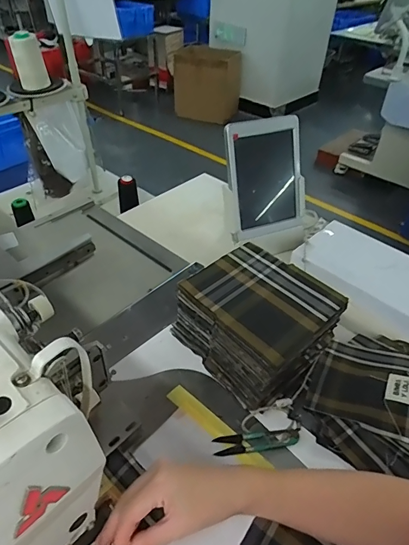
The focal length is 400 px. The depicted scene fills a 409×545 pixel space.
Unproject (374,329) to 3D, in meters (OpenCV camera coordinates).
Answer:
(0.285, 0.095, 0.668)

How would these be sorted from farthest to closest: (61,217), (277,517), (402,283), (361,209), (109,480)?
(361,209), (61,217), (402,283), (109,480), (277,517)

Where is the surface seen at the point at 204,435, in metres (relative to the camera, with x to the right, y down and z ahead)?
(0.000, 0.201, 0.491)

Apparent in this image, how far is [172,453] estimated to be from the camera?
47.7 centimetres

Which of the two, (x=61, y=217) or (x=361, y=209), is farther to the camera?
(x=361, y=209)

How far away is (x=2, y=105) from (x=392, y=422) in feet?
3.041

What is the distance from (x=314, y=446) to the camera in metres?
0.487

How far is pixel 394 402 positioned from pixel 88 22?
92.5cm

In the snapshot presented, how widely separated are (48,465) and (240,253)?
38.4 centimetres

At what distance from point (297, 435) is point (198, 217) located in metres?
0.496

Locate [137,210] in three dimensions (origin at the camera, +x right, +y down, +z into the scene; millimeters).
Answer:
(-146, -135, 864)

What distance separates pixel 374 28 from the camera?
7.056ft

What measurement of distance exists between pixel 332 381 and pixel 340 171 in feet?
8.083

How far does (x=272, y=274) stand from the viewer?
0.539 metres

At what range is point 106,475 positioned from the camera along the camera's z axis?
44.9 centimetres

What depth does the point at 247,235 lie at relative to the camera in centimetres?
74.8

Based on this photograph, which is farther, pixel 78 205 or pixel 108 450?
pixel 78 205

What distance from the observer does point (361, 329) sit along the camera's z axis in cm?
68.2

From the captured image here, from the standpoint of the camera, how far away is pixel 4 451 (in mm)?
219

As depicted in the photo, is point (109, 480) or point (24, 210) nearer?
point (109, 480)

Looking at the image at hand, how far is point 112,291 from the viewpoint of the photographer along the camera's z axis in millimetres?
687

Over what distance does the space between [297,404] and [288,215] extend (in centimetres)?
36.8

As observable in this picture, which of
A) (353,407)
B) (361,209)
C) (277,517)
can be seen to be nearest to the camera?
(277,517)
